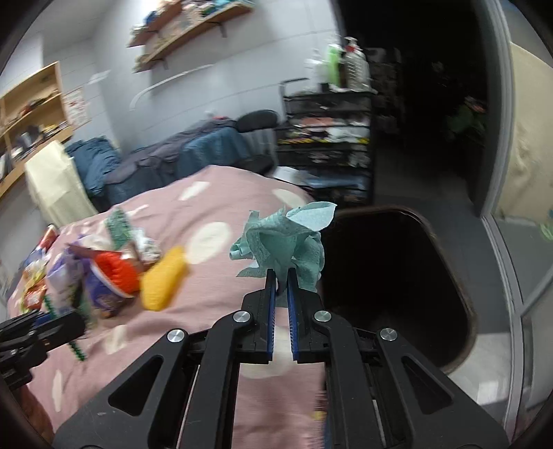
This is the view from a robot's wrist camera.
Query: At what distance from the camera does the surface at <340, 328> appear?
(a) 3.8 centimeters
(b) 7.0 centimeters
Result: (b)
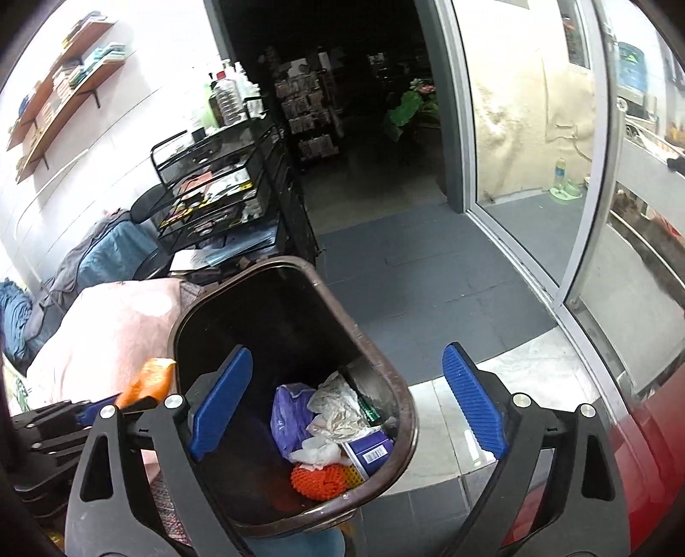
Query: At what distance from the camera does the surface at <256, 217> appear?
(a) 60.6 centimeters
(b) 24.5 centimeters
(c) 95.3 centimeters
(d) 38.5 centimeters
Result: (a)
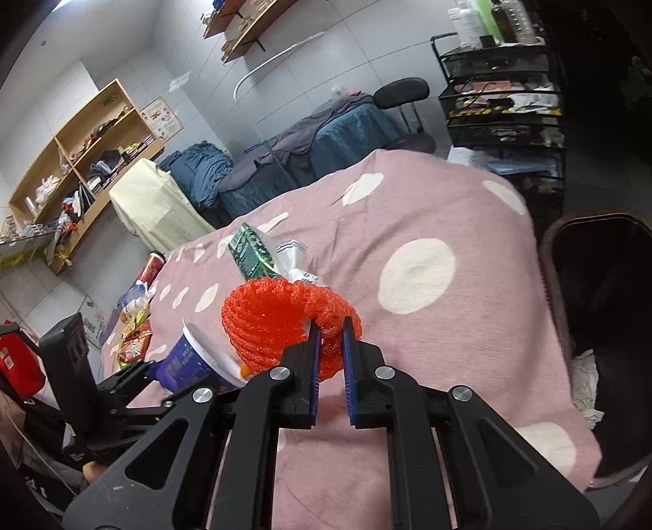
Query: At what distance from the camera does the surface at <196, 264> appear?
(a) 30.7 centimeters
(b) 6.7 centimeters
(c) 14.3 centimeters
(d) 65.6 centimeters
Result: (d)
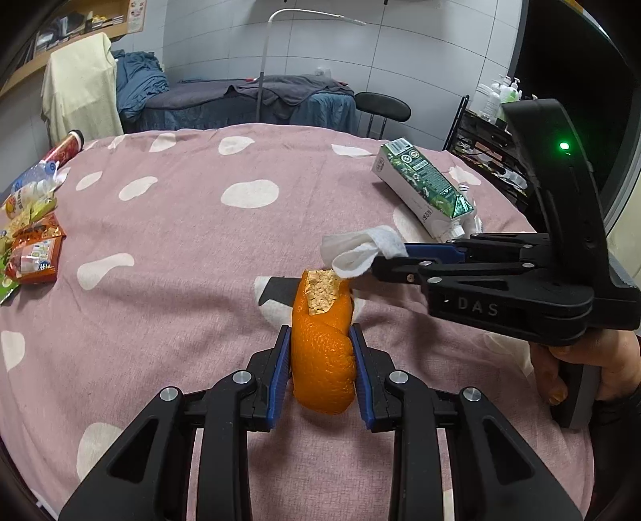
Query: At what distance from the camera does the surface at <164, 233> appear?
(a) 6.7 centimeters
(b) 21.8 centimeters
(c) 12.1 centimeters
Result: (b)
